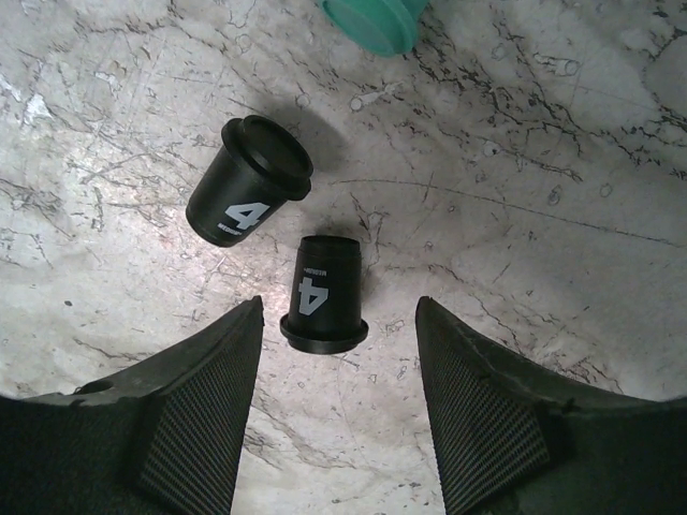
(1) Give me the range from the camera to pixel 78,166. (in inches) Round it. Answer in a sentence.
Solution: From the lens, pixel 78,166 is about 7 inches away.
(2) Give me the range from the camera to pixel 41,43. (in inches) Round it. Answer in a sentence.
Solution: From the lens, pixel 41,43 is about 6 inches away.
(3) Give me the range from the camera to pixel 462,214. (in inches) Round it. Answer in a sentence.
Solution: From the lens, pixel 462,214 is about 7 inches away.
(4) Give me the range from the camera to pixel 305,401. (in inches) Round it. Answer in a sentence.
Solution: From the lens, pixel 305,401 is about 8 inches away.
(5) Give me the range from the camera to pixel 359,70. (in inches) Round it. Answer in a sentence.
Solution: From the lens, pixel 359,70 is about 6 inches away.
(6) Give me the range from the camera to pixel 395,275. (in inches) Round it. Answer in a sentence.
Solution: From the lens, pixel 395,275 is about 7 inches away.
